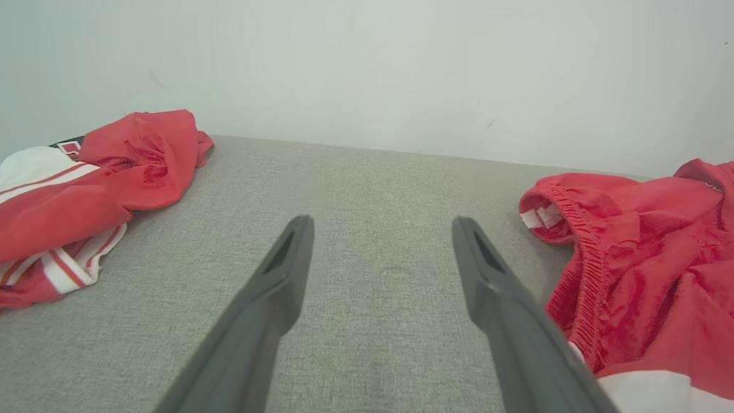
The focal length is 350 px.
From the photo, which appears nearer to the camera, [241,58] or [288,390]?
[288,390]

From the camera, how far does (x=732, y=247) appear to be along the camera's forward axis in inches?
10.28

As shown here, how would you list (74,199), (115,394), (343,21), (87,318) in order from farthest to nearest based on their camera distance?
1. (343,21)
2. (74,199)
3. (87,318)
4. (115,394)

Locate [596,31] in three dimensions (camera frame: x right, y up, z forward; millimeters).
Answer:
(370, 282, 540)

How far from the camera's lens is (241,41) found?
0.541 metres

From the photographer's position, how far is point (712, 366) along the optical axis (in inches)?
8.02

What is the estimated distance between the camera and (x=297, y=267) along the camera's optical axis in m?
0.089

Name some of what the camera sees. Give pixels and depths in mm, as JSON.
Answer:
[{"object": "garment", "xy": [676, 280], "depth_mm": 248}]

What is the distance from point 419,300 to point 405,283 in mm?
16

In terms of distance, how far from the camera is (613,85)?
0.588m

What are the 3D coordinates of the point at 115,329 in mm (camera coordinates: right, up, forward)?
(-147, -72, 204)

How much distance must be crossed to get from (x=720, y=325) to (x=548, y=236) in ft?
0.395

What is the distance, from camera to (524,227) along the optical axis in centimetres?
31.7

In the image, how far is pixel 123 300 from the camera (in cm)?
22.0

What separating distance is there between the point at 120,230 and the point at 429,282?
0.236m

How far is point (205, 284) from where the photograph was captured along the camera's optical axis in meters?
0.236

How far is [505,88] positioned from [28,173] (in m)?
0.622
